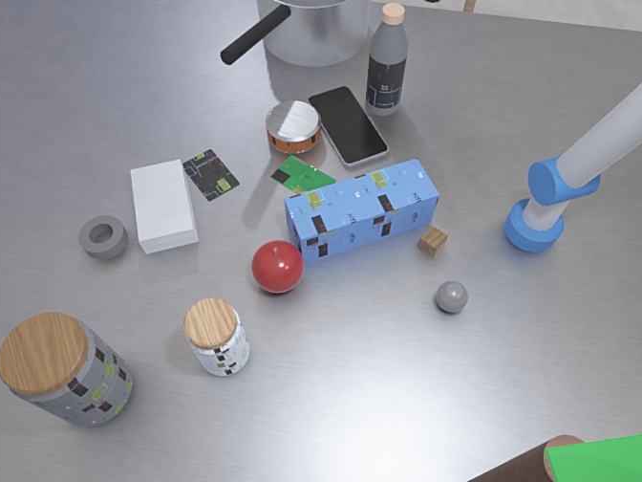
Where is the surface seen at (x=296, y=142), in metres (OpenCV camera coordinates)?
(-0.036, -0.147, 0.772)

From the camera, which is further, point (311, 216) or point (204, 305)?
point (311, 216)

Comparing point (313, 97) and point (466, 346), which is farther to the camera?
point (313, 97)

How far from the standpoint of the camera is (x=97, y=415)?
1.853 ft

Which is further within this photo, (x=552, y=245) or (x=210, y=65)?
(x=210, y=65)

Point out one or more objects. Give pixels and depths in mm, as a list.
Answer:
- cube (432, 241): 681 mm
- ball (452, 295): 629 mm
- can (293, 126): 779 mm

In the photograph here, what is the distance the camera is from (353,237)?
0.683 metres

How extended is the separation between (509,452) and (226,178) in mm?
522

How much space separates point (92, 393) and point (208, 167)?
0.375 metres

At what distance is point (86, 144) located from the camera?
81.1 cm

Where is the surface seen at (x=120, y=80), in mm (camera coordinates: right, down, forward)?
(-341, -273, 885)

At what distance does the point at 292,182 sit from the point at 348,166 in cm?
8.8

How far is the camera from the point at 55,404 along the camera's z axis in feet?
1.644

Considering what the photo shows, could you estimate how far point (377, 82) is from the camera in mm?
783

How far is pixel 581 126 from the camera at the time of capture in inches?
32.31

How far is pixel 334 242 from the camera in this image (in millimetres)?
675

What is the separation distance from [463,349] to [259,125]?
0.464 metres

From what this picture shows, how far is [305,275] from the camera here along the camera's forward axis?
68.8 cm
